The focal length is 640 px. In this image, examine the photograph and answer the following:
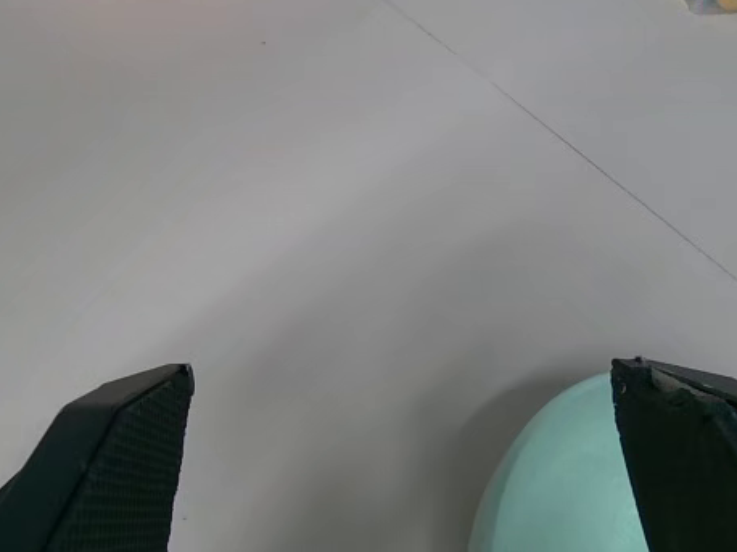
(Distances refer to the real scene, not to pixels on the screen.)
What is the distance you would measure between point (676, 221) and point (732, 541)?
0.290 metres

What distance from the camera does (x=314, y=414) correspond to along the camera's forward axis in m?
0.222

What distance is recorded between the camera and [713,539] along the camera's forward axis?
0.072 meters

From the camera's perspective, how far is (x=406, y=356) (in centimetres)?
24.4

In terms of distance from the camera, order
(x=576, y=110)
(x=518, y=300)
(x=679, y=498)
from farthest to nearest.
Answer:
1. (x=576, y=110)
2. (x=518, y=300)
3. (x=679, y=498)

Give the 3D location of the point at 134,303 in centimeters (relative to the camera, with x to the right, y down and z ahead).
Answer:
(-8.4, 1.0, 22.4)

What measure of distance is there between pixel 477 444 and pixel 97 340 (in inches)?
5.51

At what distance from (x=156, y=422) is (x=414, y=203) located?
0.695 ft

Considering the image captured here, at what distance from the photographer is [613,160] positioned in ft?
1.110

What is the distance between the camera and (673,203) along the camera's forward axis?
1.099 ft

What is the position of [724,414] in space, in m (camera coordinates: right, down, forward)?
(0.041, 0.016, 0.074)

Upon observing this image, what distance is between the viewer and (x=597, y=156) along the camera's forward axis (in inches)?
13.21

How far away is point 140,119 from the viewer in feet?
0.859

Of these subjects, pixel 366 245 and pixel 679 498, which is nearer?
pixel 679 498

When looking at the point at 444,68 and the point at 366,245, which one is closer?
the point at 366,245

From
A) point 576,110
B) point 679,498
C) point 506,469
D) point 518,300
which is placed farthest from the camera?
point 576,110

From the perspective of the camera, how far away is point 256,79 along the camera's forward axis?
0.292 m

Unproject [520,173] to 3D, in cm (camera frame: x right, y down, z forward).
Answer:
(7.3, -5.0, 31.3)

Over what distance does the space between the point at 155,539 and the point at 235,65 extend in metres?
0.251

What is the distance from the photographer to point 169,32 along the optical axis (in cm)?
29.0

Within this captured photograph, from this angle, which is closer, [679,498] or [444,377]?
[679,498]

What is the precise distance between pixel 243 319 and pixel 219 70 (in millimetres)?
123
